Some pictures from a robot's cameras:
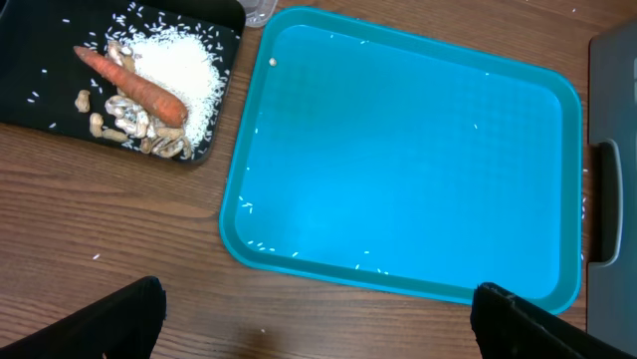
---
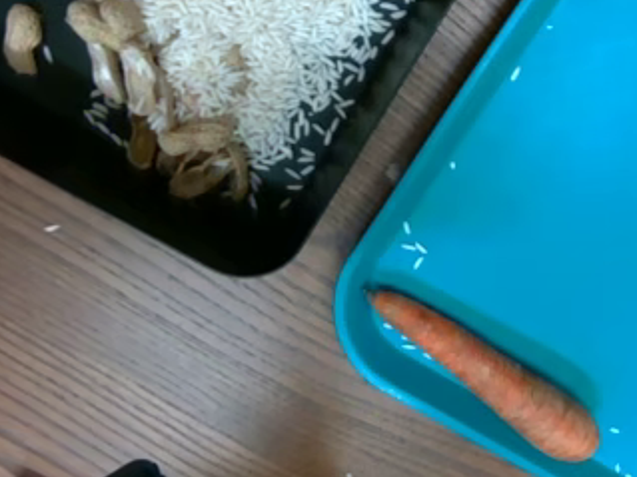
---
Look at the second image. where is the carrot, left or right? right
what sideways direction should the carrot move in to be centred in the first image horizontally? right
